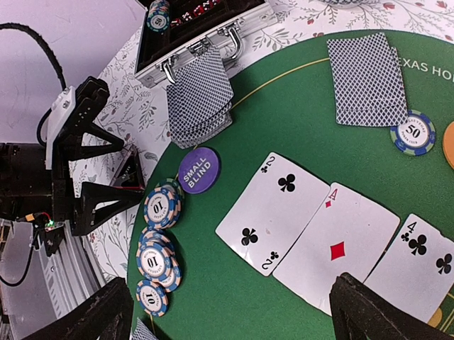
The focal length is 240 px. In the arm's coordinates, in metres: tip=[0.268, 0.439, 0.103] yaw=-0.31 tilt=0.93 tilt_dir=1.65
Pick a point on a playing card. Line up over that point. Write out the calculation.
Playing card: at (350, 230)
Going straight down, the gripper lands at: (284, 277)
Error right in the picture ≈ 0.053 m
Error up in the picture ≈ 0.029 m
Picture right, in the arm's axes = (cos(yaw), sin(yaw)) = (cos(-0.31), sin(-0.31)) = (0.952, -0.305)
Picture up, in the arm's axes = (-sin(yaw), cos(yaw)) = (0.305, 0.952)
Move = error right · picture right + error up · picture up = 0.053 · (0.952, -0.305) + 0.029 · (0.305, 0.952) = (0.059, 0.011) m
Target = tip + move = (0.268, 0.439) + (0.059, 0.011) = (0.327, 0.450) m
Distance to move = √(0.059² + 0.011²) = 0.060 m
Lined up before moving (within 0.02 m)? 0.060 ≥ 0.02, so no
